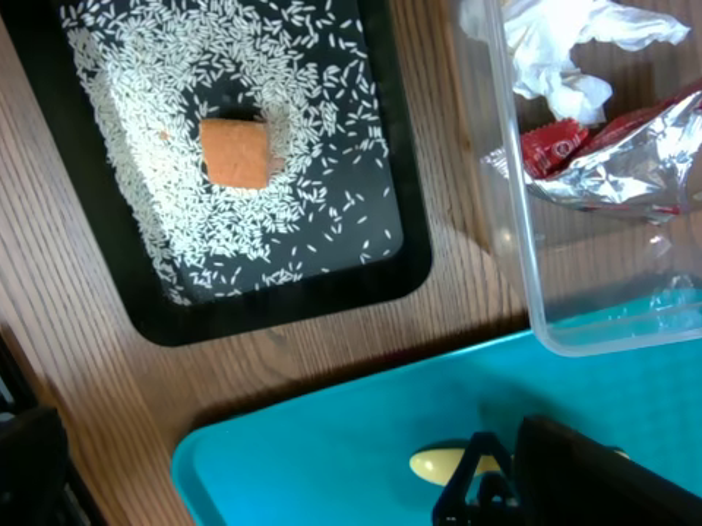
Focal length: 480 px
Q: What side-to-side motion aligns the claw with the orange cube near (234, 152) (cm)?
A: 3.1 centimetres left to line up with the orange cube near (234, 152).
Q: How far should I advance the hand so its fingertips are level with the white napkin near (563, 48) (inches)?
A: About 6.9 inches, forward only.
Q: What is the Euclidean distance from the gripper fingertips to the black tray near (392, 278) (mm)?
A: 216 millimetres from the fingertips.
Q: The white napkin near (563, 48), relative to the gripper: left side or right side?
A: Right, as far as I can tell.
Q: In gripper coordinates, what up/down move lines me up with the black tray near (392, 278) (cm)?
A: The TCP, moving up or down in the end effector's frame to center on the black tray near (392, 278), needs to go 6.8 centimetres down.
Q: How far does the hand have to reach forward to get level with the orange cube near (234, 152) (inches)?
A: Around 7.8 inches forward.
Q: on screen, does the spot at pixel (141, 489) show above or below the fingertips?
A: The spot at pixel (141, 489) appears below the fingertips in the image.
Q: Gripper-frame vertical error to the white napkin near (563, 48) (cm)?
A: The TCP, moving up or down in gripper coordinates to center on the white napkin near (563, 48), needs to go 6.6 centimetres up.
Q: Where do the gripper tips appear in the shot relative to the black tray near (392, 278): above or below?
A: The gripper tips appear below the black tray near (392, 278) in the shot.
